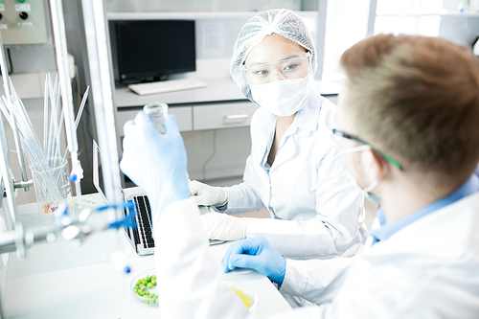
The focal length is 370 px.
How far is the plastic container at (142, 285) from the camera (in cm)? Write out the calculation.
Endpoints: (151, 269), (151, 305)
Physical span: about 8.8 cm
Apparent span = 305 - 269 = 36 px
Distance from the camera = focal length * physical span / apparent span = 370 * 8.8 / 36 = 90.4 cm
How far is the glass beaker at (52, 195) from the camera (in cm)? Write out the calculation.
Endpoints: (45, 169), (54, 221)
Physical span: about 16.3 cm
Apparent span = sqrt((54 - 45)^2 + (221 - 169)^2) = 53 px
Distance from the camera = focal length * physical span / apparent span = 370 * 16.3 / 53 = 113.8 cm
